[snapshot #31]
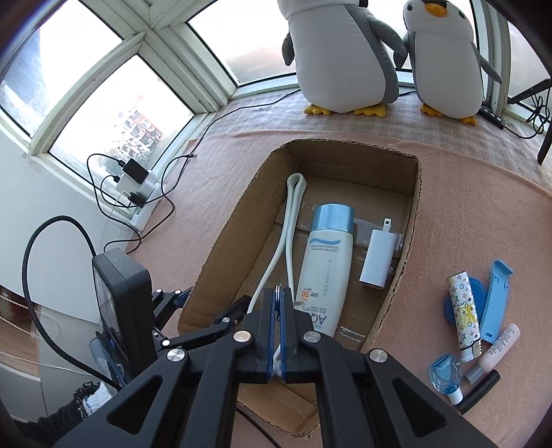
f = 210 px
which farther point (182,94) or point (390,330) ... Point (182,94)
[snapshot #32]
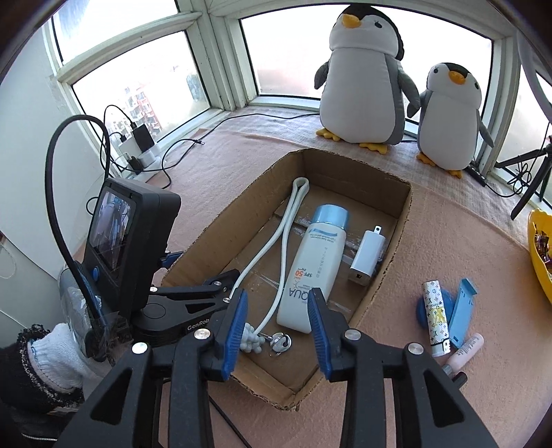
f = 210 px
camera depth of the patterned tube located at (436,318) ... 15.8 cm
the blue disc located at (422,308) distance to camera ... 17.7 cm
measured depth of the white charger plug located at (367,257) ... 19.3 cm
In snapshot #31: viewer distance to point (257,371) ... 6.5 cm
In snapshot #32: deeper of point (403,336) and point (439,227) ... Point (439,227)
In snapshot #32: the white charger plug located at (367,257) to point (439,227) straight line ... 15.4 cm
